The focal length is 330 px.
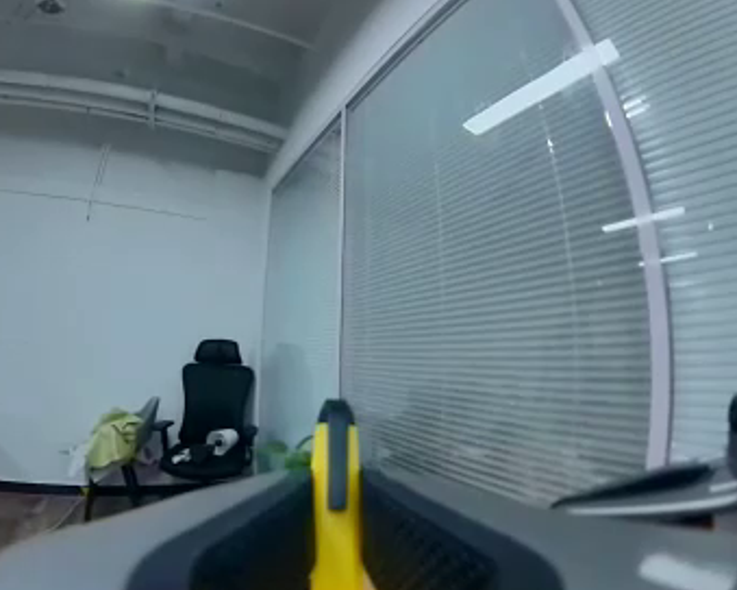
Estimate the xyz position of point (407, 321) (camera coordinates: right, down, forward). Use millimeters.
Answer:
(129, 85, 1075)

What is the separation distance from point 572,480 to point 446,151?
0.957m

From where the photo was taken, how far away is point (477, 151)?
0.914m

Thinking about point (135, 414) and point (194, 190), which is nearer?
point (135, 414)

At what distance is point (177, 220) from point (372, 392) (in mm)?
2085

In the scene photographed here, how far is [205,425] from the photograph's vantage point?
75.81 inches

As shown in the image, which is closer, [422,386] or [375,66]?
[422,386]

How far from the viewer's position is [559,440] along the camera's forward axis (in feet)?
2.066

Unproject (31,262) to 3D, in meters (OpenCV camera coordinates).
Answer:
(-2.314, -0.256, 1.585)

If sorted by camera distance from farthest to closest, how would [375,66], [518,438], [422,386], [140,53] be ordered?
[140,53] → [375,66] → [422,386] → [518,438]

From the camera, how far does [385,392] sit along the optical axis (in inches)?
43.59

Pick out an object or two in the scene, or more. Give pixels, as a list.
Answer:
- knife [333,560]

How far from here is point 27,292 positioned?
1.545 m

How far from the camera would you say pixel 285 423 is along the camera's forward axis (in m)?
1.747

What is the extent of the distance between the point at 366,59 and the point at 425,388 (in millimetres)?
1546

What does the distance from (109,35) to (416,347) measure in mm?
3097

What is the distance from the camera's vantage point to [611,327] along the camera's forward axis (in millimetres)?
585

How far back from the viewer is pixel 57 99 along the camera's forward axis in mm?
1444
